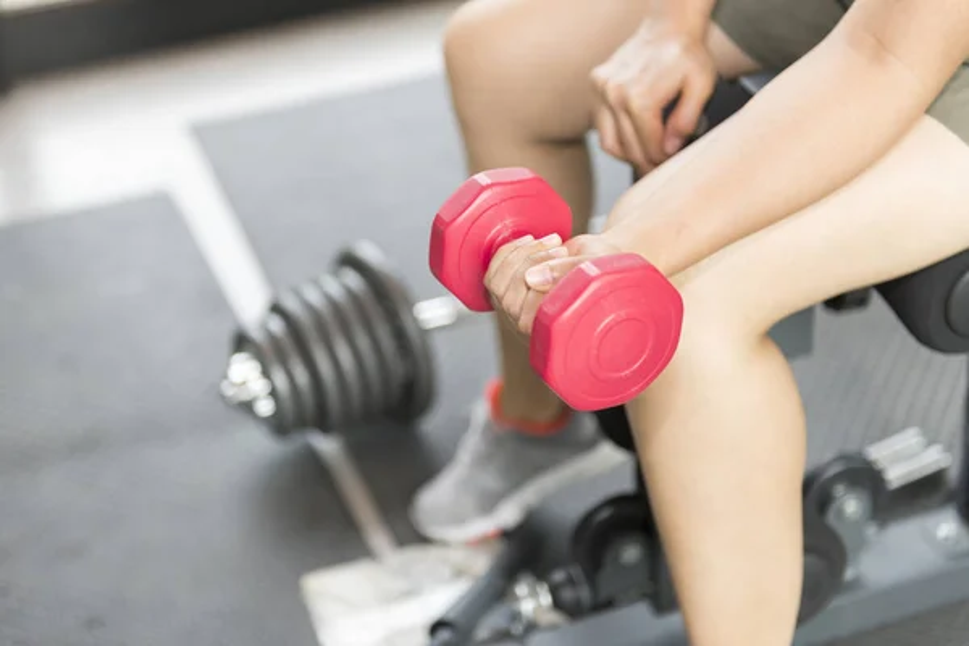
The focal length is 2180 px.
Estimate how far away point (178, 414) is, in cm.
218.1
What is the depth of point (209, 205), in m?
2.598
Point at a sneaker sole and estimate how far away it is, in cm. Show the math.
Location: (530, 496)
Opposite edges: (432, 540), (620, 449)
Apparent size = √((620 − 432)² + (540 − 449)²) = 209 px
Actual size ≈ 18.6 cm
Depth = focal length × actual size / apparent size = 2180 × 18.6 / 209 = 194.0 cm
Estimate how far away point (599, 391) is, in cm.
140.6
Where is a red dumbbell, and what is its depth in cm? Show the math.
Location: (582, 310)
Opposite edges: (456, 194), (656, 375)
Apparent size = √((656 − 456)² + (375 − 194)²) = 270 px
Actual size ≈ 17.3 cm
Depth = focal length × actual size / apparent size = 2180 × 17.3 / 270 = 139.7 cm
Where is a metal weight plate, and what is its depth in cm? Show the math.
Location: (402, 325)
Opposite edges: (365, 241), (427, 409)
Apparent size = √((427 − 365)² + (409 − 241)²) = 179 px
Actual size ≈ 16.7 cm
Depth = focal length × actual size / apparent size = 2180 × 16.7 / 179 = 203.4 cm
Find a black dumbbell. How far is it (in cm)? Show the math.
Location: (341, 351)
Opposite edges: (225, 396), (457, 302)
Apparent size = √((457 − 225)² + (396 − 302)²) = 250 px
Actual size ≈ 23.1 cm
Depth = focal length × actual size / apparent size = 2180 × 23.1 / 250 = 201.4 cm
